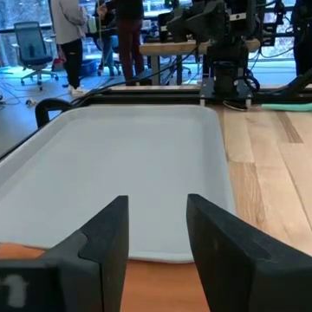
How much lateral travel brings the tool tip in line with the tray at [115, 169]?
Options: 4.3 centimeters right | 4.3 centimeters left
4.3 centimeters left
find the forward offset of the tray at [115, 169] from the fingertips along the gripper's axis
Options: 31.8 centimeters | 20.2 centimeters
31.8 centimeters
